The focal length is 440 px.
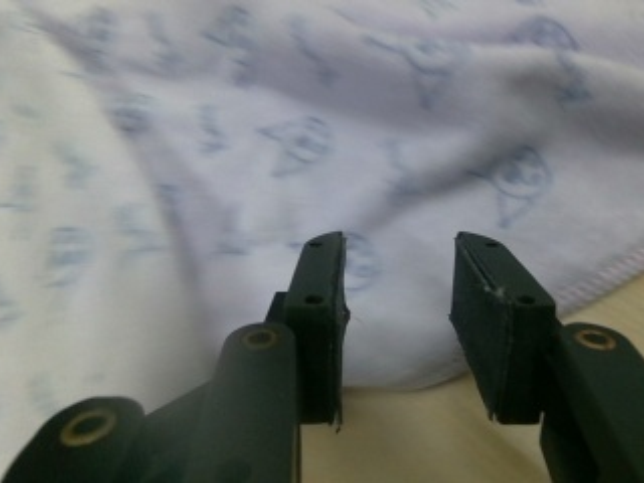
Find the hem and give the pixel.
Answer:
(399, 302)

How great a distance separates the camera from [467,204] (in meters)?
0.142

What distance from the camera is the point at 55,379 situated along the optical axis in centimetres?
13.5

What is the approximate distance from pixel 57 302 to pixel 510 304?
13.6 centimetres

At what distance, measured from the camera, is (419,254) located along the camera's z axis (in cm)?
13.7

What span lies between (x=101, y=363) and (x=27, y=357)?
0.047 meters

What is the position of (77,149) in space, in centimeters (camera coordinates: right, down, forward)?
(-10.0, -3.8, 19.0)

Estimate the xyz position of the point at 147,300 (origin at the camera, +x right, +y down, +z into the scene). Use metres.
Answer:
(-0.050, 0.017, 0.132)

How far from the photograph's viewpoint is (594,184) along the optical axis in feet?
0.434

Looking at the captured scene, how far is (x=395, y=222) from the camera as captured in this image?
14.6 centimetres

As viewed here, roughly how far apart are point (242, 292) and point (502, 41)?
5.24 inches

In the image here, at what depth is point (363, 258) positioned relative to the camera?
0.136m

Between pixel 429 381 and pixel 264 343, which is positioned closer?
pixel 264 343

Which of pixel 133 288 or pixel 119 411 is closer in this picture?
pixel 119 411

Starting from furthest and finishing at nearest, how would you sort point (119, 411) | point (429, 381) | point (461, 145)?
point (461, 145) > point (429, 381) > point (119, 411)

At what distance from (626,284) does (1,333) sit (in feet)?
0.666

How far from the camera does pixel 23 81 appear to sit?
0.725 feet

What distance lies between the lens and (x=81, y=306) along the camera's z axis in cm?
13.8
